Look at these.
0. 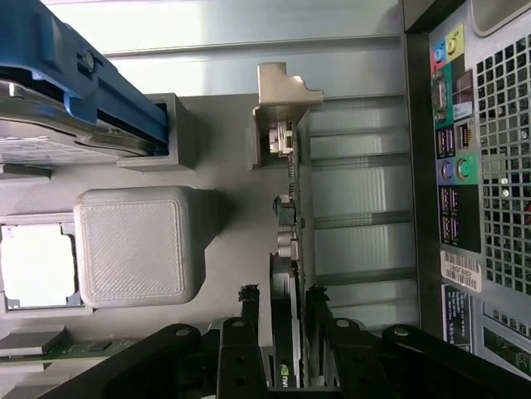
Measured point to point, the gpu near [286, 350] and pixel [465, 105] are 157 mm apart.
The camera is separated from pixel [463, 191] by 183 mm.
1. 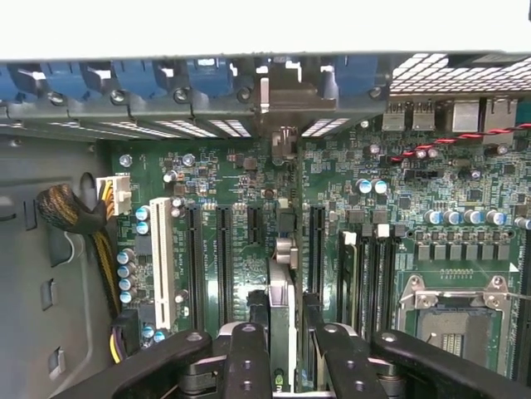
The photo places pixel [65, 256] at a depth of 177 mm.
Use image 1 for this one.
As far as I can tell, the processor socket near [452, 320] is 221 mm from the camera.
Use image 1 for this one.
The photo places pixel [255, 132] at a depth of 174 mm.
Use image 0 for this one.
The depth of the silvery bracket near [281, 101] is 97 mm.
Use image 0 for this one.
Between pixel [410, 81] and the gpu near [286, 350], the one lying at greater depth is pixel [410, 81].
